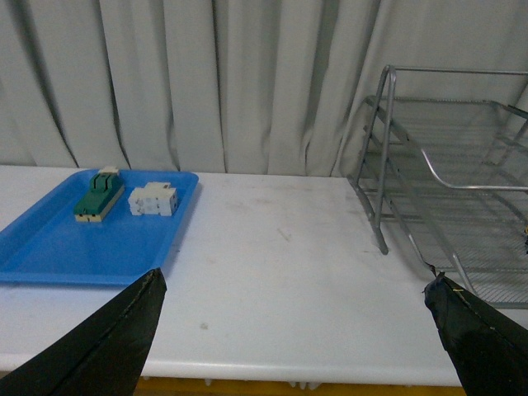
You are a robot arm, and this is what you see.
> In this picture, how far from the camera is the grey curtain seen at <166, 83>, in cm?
About 64.4 centimeters.
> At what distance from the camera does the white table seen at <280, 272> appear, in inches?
19.1 inches from the camera.
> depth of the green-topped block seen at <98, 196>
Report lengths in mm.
I'd say 592 millimeters.
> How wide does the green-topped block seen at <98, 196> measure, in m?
Looks like 0.054 meters.
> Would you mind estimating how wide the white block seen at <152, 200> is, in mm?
roughly 84 millimeters
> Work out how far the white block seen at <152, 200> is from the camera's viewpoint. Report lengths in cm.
Somewhere near 58.4 centimeters.
